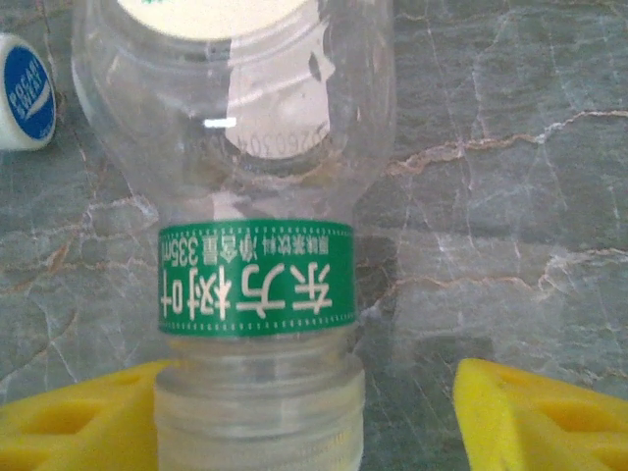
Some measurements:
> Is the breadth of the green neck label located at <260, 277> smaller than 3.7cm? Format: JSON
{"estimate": true}
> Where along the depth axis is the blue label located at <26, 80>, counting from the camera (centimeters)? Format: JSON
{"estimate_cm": 10.6}
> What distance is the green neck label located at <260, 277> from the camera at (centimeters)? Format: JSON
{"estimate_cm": 6.2}
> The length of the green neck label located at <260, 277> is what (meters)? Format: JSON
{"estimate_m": 0.036}
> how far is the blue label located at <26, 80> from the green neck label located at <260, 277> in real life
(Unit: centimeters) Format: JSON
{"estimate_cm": 9.7}
